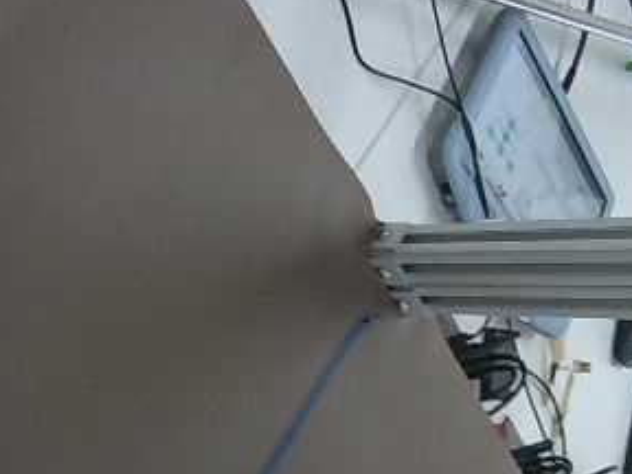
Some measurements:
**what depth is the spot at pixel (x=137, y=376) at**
54.1 centimeters

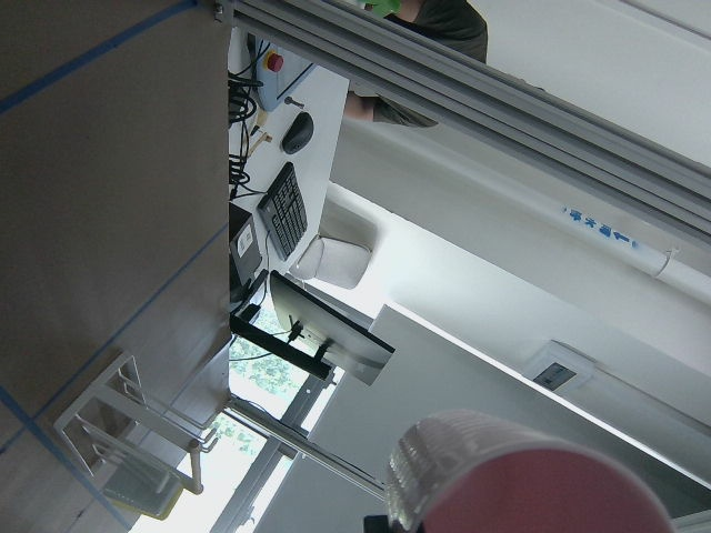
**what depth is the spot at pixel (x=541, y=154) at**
49.4 centimeters

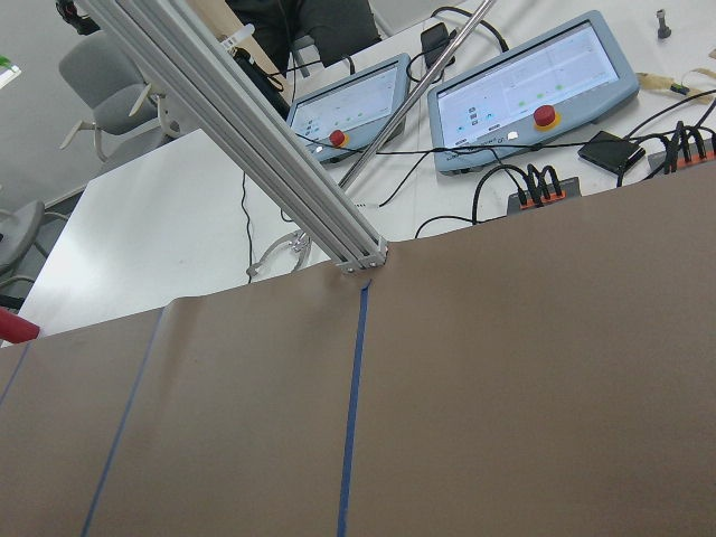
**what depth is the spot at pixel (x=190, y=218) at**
120.0 centimeters

